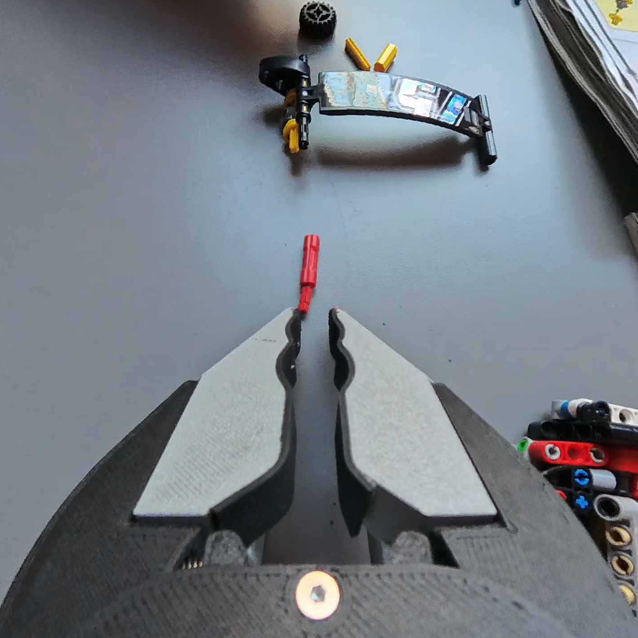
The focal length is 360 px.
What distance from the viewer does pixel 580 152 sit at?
8.03 inches

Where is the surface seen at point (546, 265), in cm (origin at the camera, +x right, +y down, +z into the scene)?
(11.0, -2.5, 17.8)

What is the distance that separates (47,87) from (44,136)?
0.103ft

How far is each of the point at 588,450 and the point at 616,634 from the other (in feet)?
0.299

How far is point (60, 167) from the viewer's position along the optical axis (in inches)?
7.06

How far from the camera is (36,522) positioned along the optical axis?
0.413ft

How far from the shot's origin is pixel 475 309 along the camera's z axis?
0.550ft

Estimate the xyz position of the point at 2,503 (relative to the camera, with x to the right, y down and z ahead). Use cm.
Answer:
(-11.7, 6.9, 12.7)

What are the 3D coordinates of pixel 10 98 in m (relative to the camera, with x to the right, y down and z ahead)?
(-0.155, -0.109, 0.191)

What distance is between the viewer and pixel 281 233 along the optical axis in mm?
175

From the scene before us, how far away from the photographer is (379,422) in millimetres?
81

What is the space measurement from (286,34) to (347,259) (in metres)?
0.144

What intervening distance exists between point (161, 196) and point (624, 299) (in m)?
0.226

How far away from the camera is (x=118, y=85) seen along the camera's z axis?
19.9cm

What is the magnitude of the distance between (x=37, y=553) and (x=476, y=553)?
0.071 metres

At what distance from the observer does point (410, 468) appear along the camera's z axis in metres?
0.070

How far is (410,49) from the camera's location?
0.728 feet
